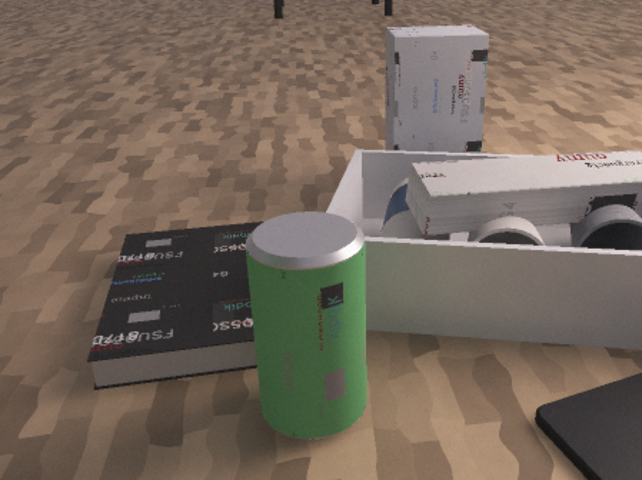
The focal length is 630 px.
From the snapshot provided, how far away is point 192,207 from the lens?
70.0cm

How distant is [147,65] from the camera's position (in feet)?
4.759

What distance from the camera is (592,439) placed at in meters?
0.357

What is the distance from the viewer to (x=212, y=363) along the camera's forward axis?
17.30 inches

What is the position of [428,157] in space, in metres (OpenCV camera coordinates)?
(0.104, -0.080, 0.608)

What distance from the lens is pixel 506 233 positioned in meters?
0.567

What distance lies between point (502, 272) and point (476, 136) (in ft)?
0.766

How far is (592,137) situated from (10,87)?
1.081 metres

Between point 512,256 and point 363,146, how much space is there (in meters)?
0.472

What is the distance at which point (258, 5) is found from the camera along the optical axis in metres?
2.555

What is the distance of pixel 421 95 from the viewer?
606mm

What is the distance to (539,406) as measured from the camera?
0.385 meters

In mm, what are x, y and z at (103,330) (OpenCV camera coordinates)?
(-150, 62, 452)

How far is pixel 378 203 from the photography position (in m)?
0.641

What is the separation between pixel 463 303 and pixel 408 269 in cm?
4.8

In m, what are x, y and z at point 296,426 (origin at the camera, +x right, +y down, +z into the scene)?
(-0.014, 0.108, 0.373)
